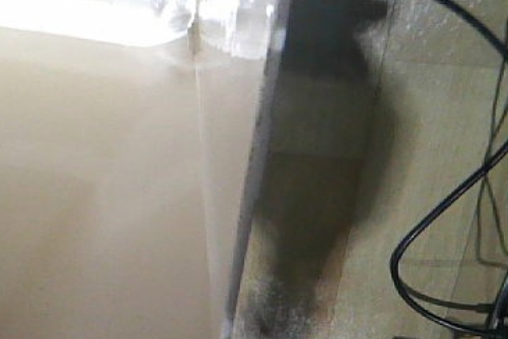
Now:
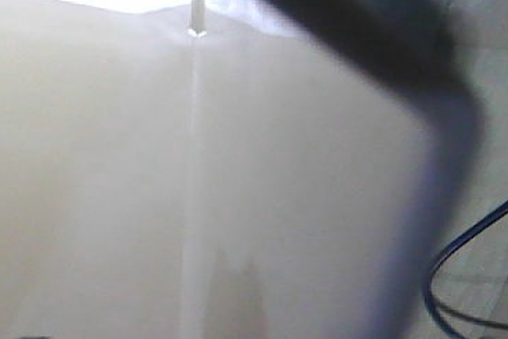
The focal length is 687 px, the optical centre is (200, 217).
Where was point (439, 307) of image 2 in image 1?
[408, 291]
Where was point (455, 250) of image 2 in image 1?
[414, 238]
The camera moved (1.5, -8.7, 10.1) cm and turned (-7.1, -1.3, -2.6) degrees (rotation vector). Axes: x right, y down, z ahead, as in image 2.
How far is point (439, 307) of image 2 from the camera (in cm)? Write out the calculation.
Match in image 1: (408, 291)
Lens distortion: small
Without the rotation = (408, 291) rotated by (7.1, 1.3, 2.6) degrees = (422, 216)
Disparity in y = 216 - 307 = -91 px
Pixels from centre = 216 - 217 = -1 px
Depth = (focal length · move down - pixels from centre · move ahead) / disparity = (687 · (-8.7) - (-1) · 10.1) / (-91) = (-5976.9 - (-10.1)) / (-91) = -5966.8 / (-91) = 65.6 cm
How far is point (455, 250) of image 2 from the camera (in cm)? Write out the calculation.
Match in image 1: (414, 238)
Lens distortion: small
Without the rotation = (414, 238) rotated by (7.1, 1.3, 2.6) degrees = (433, 163)
Disparity in y = 163 - 250 = -87 px
Pixels from centre = 163 - 217 = -54 px
Depth = (focal length · move down - pixels from centre · move ahead) / disparity = (687 · (-8.7) - (-54) · 10.1) / (-87) = (-5976.9 - (-545.4)) / (-87) = -5431.5 / (-87) = 62.4 cm
